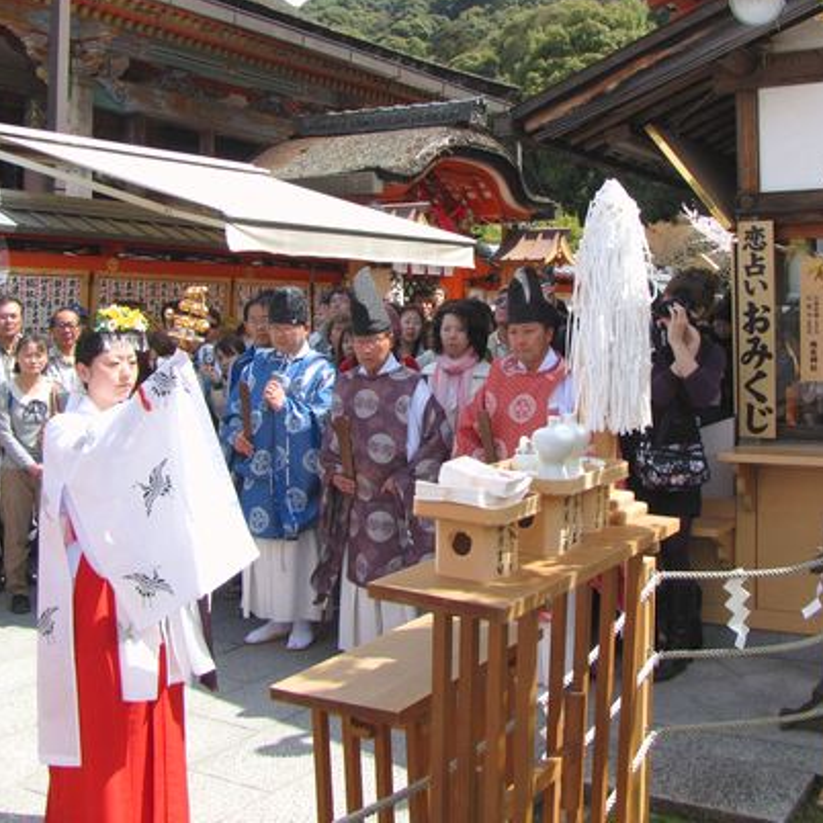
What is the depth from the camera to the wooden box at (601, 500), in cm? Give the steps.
Edge pixels: (602, 460), (590, 533)
Real size parallel to the image plane ≈ 23.9 cm
Size in the image = √((602 - 590)² + (533 - 460)²) = 74 px
Focal length ≈ 1050 px
Depth = focal length · real size / size in the image = 1050 · 23.9 / 74 = 339.1 cm
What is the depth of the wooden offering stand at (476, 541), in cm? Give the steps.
Edge pixels: (414, 506), (538, 506)
Real size parallel to the image plane ≈ 32.9 cm
Size in the image = 538 - 414 = 124 px
Depth = focal length · real size / size in the image = 1050 · 32.9 / 124 = 278.6 cm
